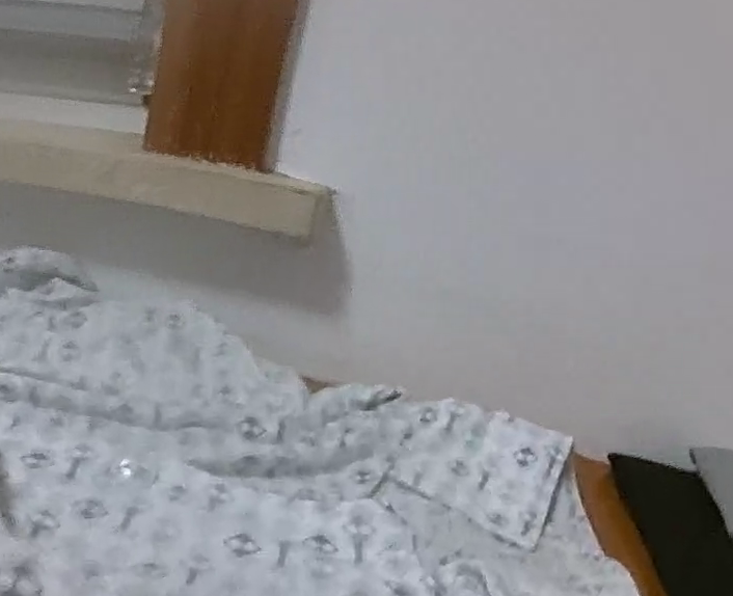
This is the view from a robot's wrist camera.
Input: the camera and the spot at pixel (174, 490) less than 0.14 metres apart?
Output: no
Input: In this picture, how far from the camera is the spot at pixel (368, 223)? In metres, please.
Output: 0.443
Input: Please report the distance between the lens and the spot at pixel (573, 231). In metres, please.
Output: 0.438
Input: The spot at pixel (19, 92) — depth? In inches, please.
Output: 21.0
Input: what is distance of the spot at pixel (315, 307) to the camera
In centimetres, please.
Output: 45.6
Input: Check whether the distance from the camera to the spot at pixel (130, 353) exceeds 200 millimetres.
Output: yes
